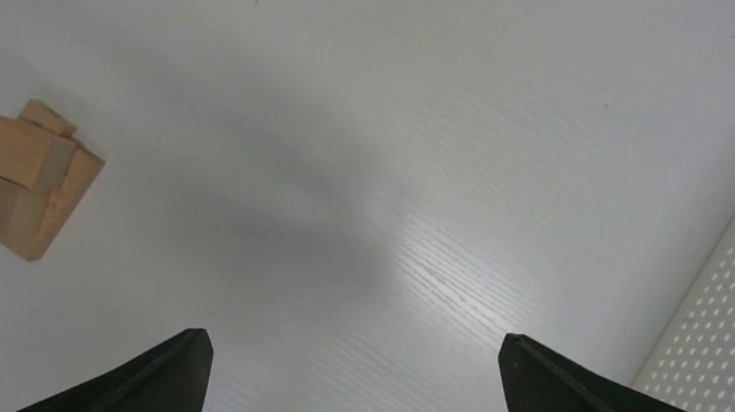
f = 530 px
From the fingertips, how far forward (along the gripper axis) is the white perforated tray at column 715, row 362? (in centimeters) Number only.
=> 7.3
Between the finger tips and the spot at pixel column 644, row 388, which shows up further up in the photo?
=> the finger tips
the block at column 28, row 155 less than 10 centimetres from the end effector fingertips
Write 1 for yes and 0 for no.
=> 0
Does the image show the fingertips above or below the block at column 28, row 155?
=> below
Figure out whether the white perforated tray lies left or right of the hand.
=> right
